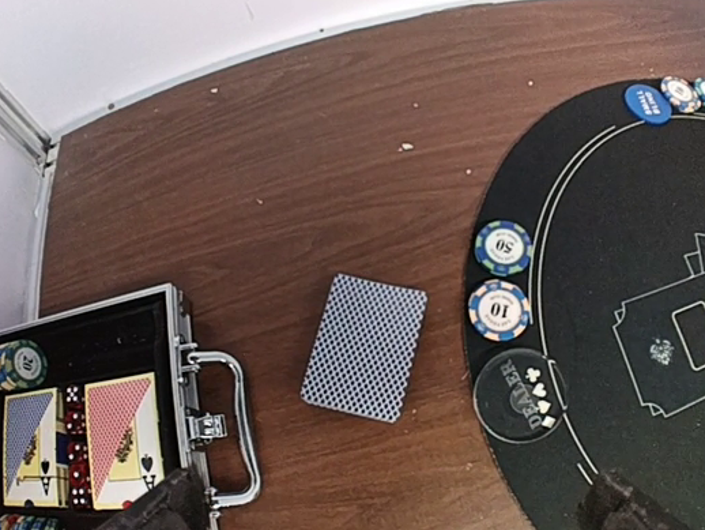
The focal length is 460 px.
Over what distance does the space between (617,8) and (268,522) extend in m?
0.611

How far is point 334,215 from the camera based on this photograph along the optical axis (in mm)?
347

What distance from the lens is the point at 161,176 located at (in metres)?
0.395

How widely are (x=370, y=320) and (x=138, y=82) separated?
40.0cm

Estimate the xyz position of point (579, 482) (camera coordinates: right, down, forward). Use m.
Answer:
(0.139, 0.137, 0.239)

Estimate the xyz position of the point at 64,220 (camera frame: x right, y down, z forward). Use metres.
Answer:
(-0.288, -0.044, 0.396)

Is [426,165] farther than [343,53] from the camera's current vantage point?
No

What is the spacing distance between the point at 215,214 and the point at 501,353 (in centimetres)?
24.6

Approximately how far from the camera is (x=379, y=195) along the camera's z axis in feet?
1.142

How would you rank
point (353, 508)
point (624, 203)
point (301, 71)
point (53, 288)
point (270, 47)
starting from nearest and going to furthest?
1. point (353, 508)
2. point (624, 203)
3. point (53, 288)
4. point (301, 71)
5. point (270, 47)

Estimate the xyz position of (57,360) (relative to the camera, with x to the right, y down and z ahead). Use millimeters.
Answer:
(-245, 78, 322)

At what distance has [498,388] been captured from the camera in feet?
0.879

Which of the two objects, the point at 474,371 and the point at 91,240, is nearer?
the point at 474,371

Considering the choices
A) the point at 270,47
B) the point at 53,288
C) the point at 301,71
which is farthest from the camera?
the point at 270,47

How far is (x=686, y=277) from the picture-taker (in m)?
0.278

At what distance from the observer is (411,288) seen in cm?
31.3

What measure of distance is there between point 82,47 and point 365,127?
0.329 metres

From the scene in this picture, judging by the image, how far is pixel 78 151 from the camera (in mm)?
436

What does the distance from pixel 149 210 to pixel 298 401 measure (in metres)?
0.218

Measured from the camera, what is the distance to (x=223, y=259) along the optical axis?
1.135 ft

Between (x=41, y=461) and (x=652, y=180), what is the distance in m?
0.529

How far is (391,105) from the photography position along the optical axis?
38.7 cm

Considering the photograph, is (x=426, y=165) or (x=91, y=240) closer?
(x=426, y=165)
